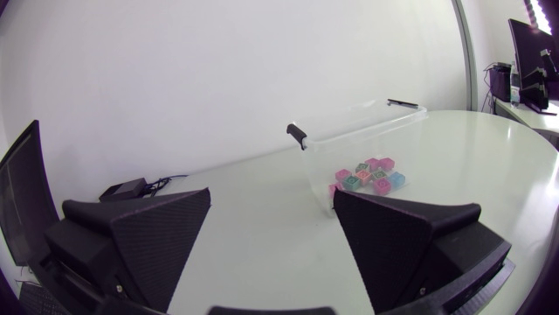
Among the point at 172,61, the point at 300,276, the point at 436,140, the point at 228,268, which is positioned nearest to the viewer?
the point at 300,276

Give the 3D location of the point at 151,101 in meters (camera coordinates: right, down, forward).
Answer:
(-0.480, -0.163, 0.679)

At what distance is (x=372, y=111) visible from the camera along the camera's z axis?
479 mm

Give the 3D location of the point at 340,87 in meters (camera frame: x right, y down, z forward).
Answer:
(0.282, -0.227, 0.755)

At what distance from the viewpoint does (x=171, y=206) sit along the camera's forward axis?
0.07 metres

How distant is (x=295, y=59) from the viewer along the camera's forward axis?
27.69 inches

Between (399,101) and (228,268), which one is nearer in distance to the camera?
(228,268)

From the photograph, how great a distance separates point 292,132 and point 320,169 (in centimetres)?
10.2

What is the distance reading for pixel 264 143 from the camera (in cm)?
78.4

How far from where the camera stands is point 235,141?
0.77 metres

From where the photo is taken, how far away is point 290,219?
407 millimetres

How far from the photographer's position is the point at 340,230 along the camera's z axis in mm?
334

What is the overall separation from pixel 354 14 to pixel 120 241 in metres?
0.94

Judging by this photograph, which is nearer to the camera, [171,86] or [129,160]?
[171,86]

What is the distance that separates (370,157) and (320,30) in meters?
0.59

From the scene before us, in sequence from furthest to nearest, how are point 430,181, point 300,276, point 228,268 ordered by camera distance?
point 430,181, point 228,268, point 300,276

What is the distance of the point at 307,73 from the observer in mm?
724

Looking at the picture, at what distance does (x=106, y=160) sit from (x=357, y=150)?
1025mm

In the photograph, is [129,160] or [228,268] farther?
[129,160]

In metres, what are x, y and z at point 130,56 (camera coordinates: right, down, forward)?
(-0.581, -0.356, 0.609)

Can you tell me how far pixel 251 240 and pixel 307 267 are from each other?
13.7 centimetres

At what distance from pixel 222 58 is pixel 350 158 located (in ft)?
1.91

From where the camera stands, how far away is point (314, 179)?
39.4 cm
